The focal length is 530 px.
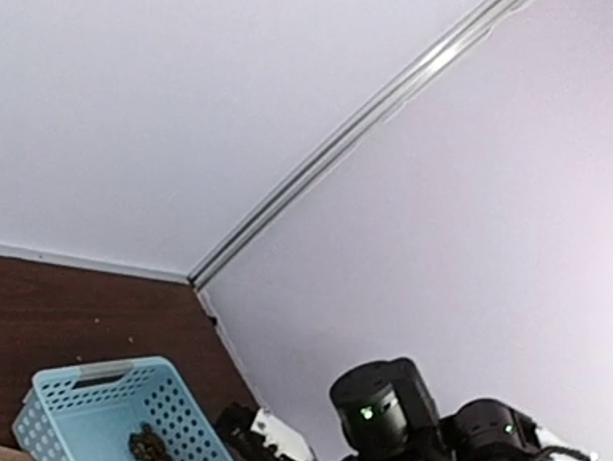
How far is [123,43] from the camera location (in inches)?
22.37

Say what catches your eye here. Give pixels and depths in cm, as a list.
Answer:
- basket (94, 433): 54.8 cm

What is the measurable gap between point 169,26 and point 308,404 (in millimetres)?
637

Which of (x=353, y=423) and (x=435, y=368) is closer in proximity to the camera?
(x=353, y=423)

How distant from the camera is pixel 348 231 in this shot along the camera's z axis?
3.008 ft

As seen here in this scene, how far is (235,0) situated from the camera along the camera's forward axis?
611 millimetres

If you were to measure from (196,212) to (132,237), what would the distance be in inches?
4.54

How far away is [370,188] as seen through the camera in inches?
35.97

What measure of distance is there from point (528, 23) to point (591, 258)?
42.2cm

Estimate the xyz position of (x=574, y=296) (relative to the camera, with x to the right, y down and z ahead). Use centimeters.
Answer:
(39.6, 8.9, 72.1)

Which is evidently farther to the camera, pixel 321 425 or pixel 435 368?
pixel 321 425

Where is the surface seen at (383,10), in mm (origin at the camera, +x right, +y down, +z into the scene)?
(112, -334, 760)

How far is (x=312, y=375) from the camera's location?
2.930 ft

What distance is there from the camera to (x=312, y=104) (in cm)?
84.5

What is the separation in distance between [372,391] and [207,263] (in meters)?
0.687

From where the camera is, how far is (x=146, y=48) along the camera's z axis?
0.592m

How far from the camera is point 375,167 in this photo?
918mm
